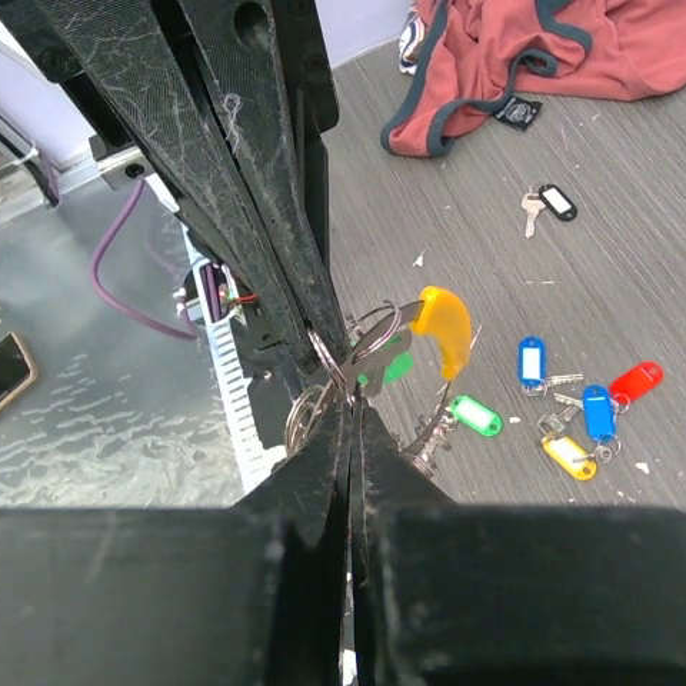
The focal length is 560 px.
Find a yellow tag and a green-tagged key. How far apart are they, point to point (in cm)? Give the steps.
Yellow tag: pixel (562, 450), depth ≈ 46.3 cm
Green-tagged key: pixel (468, 410), depth ≈ 49.5 cm
Offset across the image ≈ 7.8 cm
Depth offset = 49.5 - 46.3 = 3.2 cm
Total distance = √(offset across the image² + depth offset²) = √(7.8² + 3.2²) = 8.4 cm
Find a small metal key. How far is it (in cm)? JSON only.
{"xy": [530, 203], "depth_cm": 56.5}
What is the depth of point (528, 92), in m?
0.617
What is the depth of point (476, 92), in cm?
61.2
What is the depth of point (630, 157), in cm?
55.6
